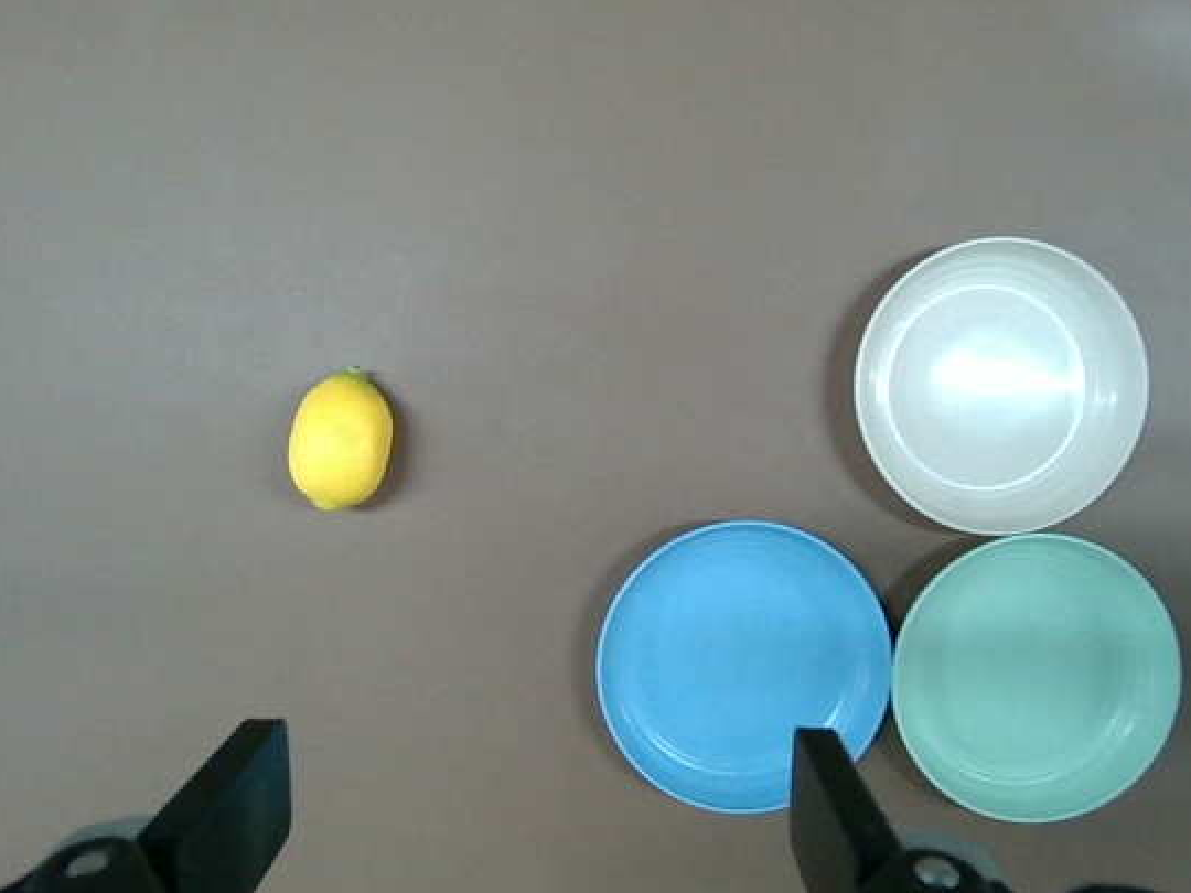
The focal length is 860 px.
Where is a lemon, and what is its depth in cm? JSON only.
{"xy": [340, 435], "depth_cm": 51.9}
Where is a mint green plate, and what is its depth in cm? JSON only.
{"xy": [1037, 662], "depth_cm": 58.7}
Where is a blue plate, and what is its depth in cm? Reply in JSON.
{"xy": [744, 636], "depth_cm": 58.8}
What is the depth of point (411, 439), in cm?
58.6
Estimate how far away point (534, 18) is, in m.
0.576
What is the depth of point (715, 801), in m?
0.579
